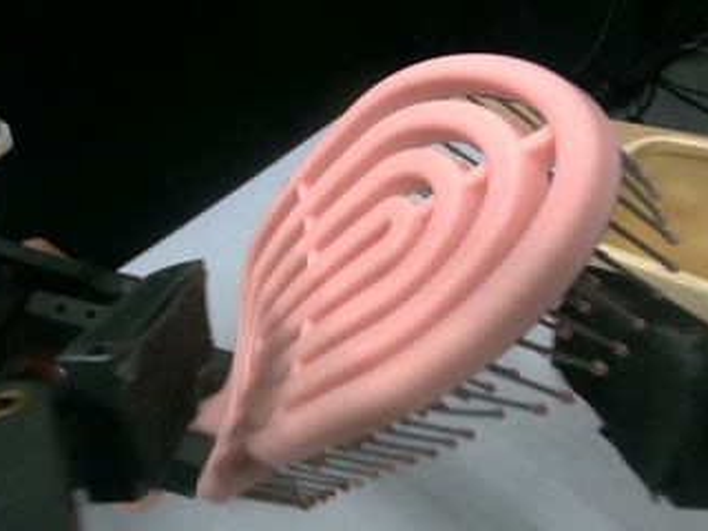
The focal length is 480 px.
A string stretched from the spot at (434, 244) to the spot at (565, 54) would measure 147.0cm.
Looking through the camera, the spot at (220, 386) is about 15.4cm away.
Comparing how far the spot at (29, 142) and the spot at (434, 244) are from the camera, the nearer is the spot at (434, 244).
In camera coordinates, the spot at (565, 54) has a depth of 130.9cm.
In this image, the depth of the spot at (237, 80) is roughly 109.7cm.
